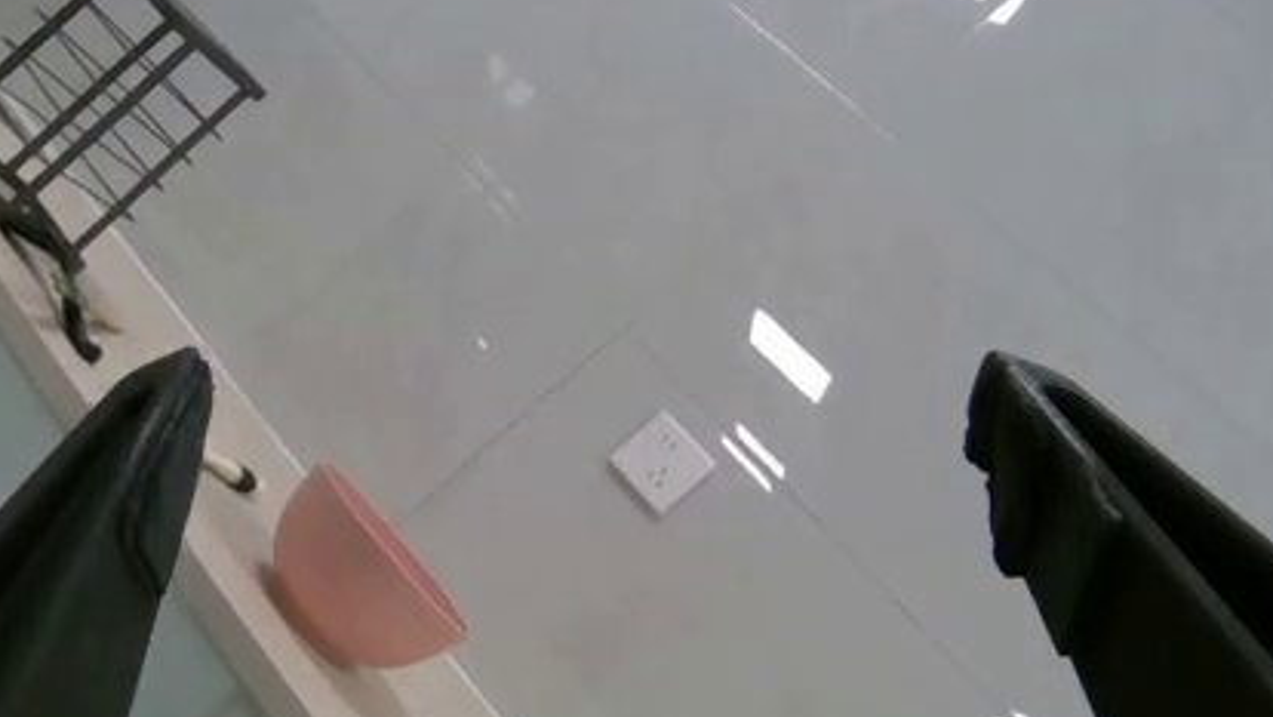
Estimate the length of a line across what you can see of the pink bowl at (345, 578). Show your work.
Real size ≈ 11.9 cm
Opposite edges: (282, 515), (423, 656)
Size in pixels = √((423 - 282)² + (656 - 515)²) = 199 px
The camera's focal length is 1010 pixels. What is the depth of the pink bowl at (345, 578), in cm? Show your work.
Depth = focal length · real size / size in pixels = 1010 · 11.9 / 199 = 60.4 cm
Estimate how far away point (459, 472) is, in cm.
114.9
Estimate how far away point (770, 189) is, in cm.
118.7
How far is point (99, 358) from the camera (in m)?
0.644
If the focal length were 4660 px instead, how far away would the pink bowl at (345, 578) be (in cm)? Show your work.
Depth = focal length · real size / size in pixels = 4660 · 11.9 / 199 = 278.7 cm
